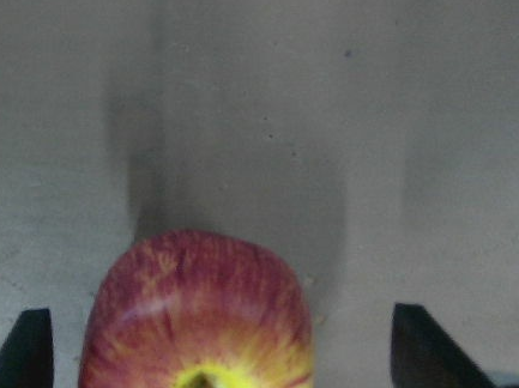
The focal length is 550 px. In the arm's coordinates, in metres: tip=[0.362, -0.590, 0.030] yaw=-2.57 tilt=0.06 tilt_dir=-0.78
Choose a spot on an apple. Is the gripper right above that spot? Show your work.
Apple: pixel (200, 322)
Where the gripper would land: (219, 324)
Gap right in the image ≈ -0.006 m
Gap up in the image ≈ 0.013 m
Image right, in the arm's axes = (cos(yaw), sin(yaw)) = (cos(-2.57), sin(-2.57)) = (-0.841, -0.541)
Image up, in the arm's axes = (-sin(yaw), cos(yaw)) = (0.541, -0.841)
Move = gap right × image right + gap up × image up = -0.006 × (-0.841, -0.541) + 0.013 × (0.541, -0.841) = (0.012, -0.008) m
Target = tip + move = (0.362, -0.590) + (0.012, -0.008) = (0.374, -0.598) m
Length of the move = √(0.012² + (-0.008)²) = 0.014 m
Lined up (within 0.02 m)? 0.014 < 0.02, so yes
